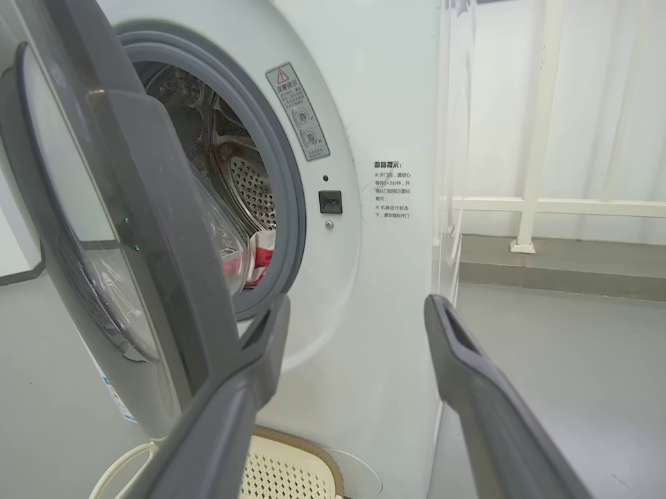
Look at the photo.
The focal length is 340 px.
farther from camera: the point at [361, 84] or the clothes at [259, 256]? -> the clothes at [259, 256]
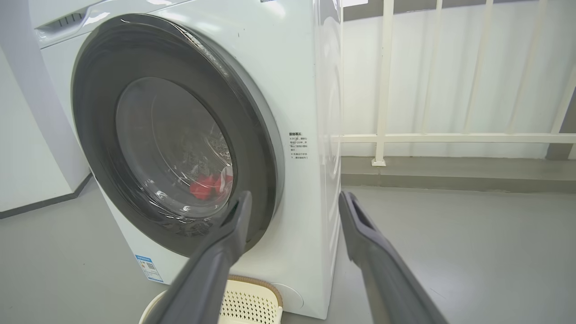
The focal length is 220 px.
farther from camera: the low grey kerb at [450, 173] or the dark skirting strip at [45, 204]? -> the dark skirting strip
